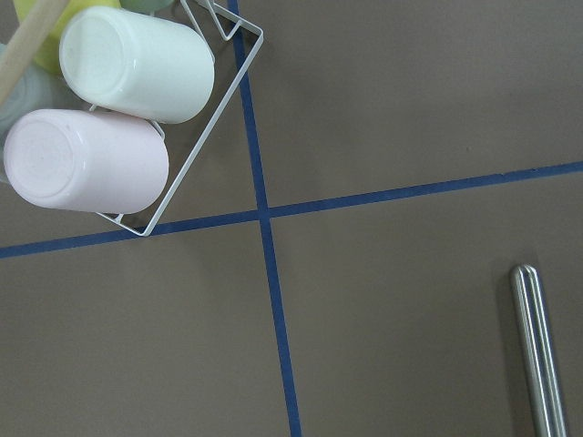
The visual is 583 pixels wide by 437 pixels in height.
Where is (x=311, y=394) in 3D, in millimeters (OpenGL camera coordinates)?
(18, -159, -388)

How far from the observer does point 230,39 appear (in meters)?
0.416

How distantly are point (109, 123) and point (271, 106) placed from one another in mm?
178

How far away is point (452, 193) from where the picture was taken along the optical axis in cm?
40.7

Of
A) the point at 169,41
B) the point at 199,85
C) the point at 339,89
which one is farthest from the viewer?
the point at 339,89

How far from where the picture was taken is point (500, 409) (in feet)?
1.277

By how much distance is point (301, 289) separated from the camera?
1.301 ft

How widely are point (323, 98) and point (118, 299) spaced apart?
0.272 m

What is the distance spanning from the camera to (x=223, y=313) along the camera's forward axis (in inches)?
15.49

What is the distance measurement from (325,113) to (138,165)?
0.654 feet

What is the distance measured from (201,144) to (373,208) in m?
0.175

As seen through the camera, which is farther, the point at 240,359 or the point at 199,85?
the point at 240,359

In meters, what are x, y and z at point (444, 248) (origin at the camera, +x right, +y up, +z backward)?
(0.145, -0.026, -0.402)

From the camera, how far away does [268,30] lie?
41.8 cm

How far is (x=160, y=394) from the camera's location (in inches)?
15.19

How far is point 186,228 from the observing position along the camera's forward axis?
1.311 feet

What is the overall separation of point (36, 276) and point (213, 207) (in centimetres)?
17.5

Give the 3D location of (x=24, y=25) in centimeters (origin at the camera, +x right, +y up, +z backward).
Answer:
(-15.1, 11.0, -23.7)

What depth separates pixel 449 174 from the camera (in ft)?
1.341

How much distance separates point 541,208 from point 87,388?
1.500 feet

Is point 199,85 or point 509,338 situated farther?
point 509,338

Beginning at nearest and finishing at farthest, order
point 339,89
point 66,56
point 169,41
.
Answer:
point 66,56
point 169,41
point 339,89
